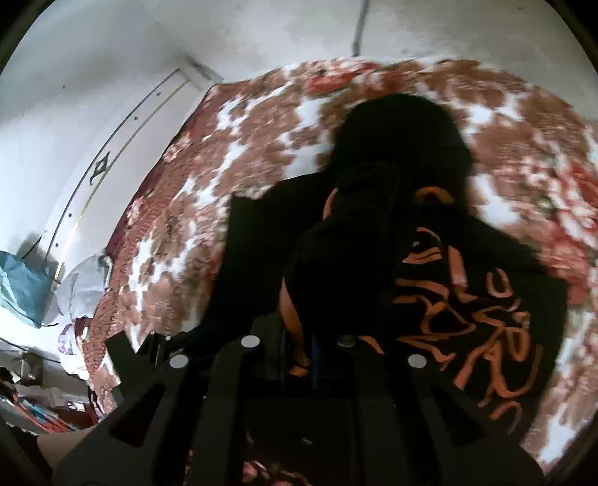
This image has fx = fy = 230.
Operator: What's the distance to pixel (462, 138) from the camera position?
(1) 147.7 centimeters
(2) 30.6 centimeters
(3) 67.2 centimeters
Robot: (2)
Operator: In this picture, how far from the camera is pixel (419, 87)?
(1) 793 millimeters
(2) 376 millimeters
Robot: (2)
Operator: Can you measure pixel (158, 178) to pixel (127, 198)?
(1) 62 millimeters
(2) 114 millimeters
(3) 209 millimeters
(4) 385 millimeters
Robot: (3)
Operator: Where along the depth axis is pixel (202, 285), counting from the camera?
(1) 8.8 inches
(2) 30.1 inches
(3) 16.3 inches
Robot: (3)
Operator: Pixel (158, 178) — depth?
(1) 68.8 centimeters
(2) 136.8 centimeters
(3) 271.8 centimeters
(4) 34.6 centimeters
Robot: (1)
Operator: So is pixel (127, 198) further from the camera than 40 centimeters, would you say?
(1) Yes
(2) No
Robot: (1)
